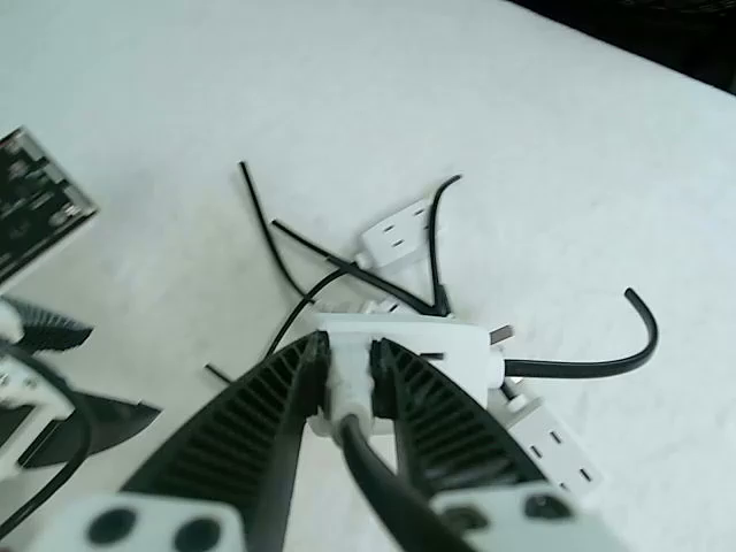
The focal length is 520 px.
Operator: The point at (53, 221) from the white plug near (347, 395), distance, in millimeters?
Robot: 314 mm
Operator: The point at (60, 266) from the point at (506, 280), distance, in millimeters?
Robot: 283 mm
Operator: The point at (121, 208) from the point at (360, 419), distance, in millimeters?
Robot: 305 mm
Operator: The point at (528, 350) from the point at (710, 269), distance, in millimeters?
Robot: 123 mm
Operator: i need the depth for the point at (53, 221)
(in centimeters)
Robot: 34.6 cm
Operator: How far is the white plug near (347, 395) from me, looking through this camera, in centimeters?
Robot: 11.2 cm
